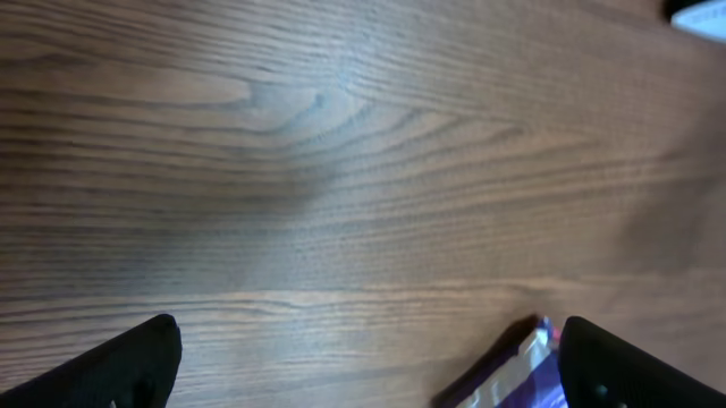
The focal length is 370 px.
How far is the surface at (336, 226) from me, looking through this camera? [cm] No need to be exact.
I'd say 23 cm.

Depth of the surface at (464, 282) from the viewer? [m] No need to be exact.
About 0.29 m.

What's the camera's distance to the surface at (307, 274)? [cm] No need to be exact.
Its depth is about 24 cm.

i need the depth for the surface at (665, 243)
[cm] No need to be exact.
36 cm or so.

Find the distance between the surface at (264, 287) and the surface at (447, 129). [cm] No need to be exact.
The distance is about 15 cm.

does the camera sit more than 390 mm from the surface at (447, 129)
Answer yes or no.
No

